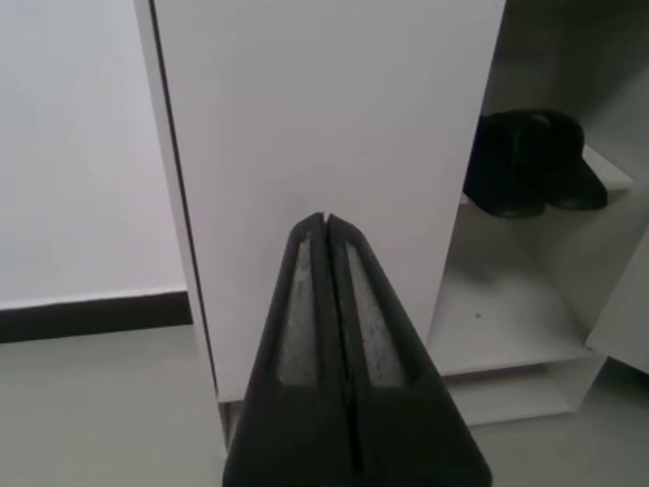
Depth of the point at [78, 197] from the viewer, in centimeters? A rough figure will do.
Roughly 59 cm.

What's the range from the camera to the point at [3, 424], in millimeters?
Close to 608 mm.

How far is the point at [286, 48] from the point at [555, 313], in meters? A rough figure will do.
0.49 m

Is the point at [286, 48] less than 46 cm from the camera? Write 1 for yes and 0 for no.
1

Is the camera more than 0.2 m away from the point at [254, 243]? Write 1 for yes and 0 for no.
1

